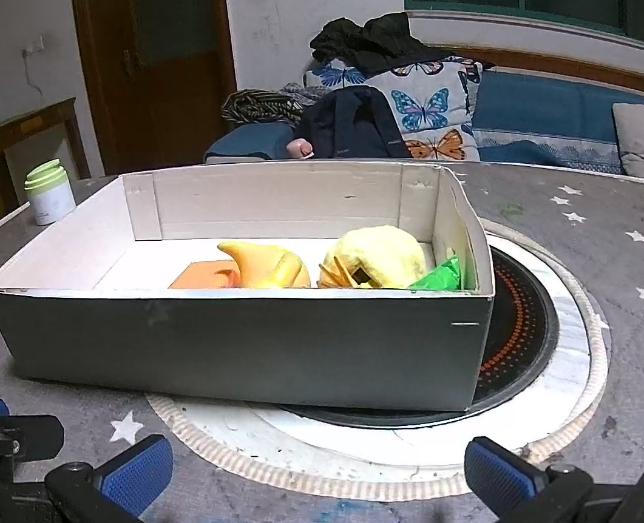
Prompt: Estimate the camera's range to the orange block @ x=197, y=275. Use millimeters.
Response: 287 mm

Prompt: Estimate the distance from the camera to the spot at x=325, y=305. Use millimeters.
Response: 183 mm

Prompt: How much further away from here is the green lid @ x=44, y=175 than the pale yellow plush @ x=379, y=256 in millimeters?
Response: 257 mm

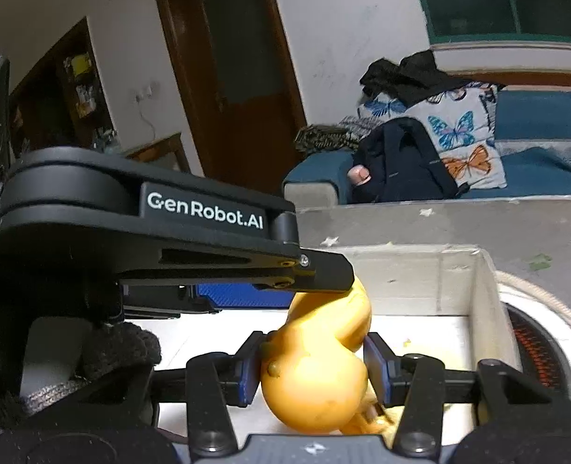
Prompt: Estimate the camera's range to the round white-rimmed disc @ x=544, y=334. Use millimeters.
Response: 217 mm

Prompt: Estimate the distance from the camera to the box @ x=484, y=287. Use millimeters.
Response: 218 mm

